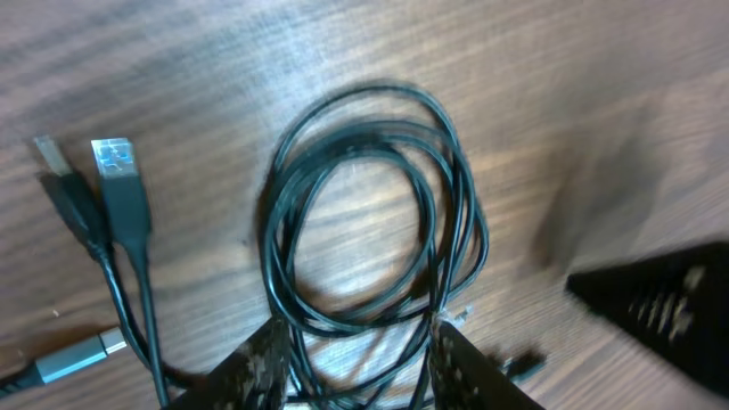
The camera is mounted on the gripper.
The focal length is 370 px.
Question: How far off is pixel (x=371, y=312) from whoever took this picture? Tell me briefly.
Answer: It's 19.4 cm away.

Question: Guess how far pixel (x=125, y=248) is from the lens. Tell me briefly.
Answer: The depth is 14.8 cm.

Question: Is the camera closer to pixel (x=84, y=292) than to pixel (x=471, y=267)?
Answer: Yes.

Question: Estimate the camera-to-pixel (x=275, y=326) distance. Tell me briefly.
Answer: It's roughly 8.5 cm from the lens.

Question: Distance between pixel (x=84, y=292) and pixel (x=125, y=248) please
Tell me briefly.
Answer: 2.4 cm or so.

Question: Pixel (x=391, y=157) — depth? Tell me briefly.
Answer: I'd say 17.9 cm.

